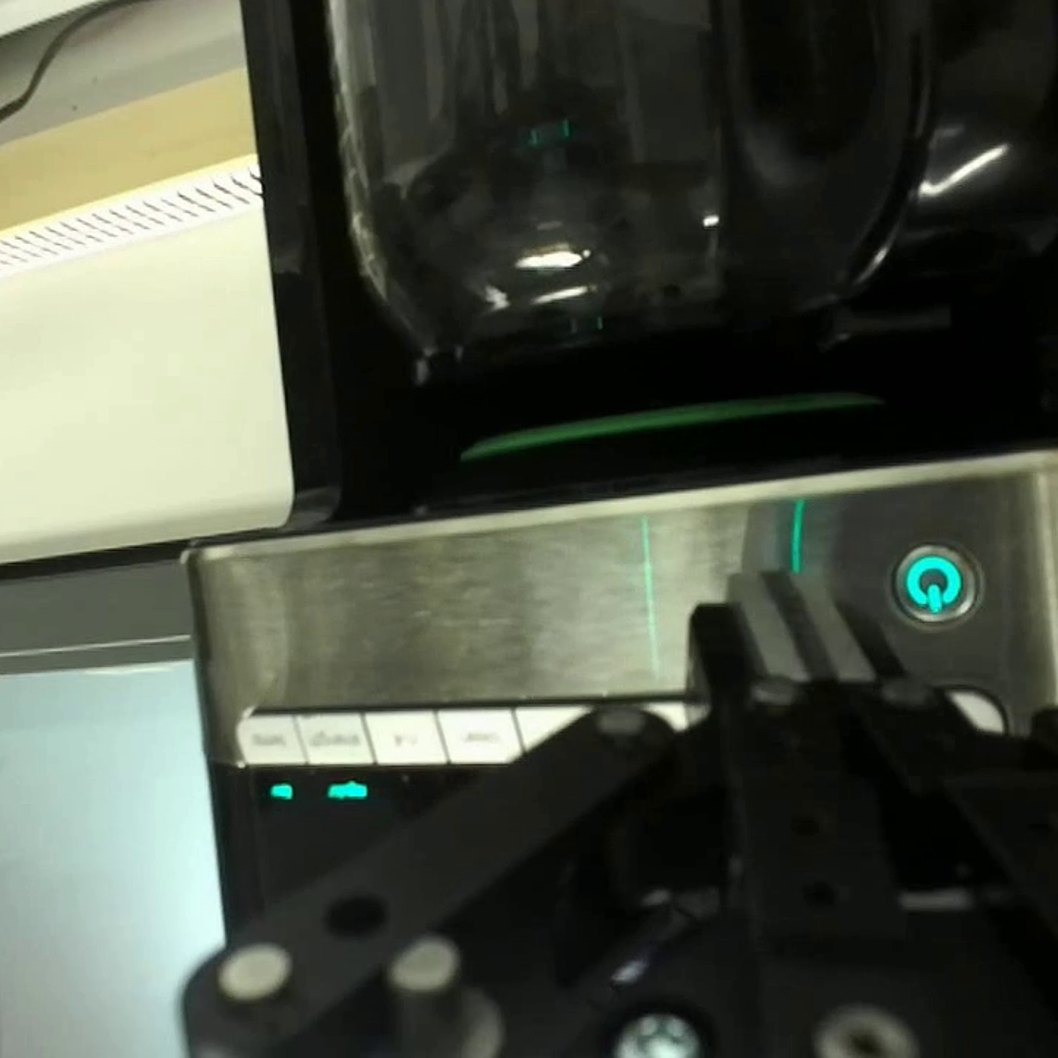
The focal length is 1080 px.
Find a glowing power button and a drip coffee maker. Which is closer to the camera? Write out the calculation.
Glowing power button: pixel (933, 587), depth: about 16.4 cm
Drip coffee maker: pixel (537, 604), depth: about 19.3 cm
Comparison: 16.4 < 19.3
Closer to the camera: glowing power button
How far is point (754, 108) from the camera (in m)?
0.179
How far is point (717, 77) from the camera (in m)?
0.188
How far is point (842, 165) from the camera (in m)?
0.162
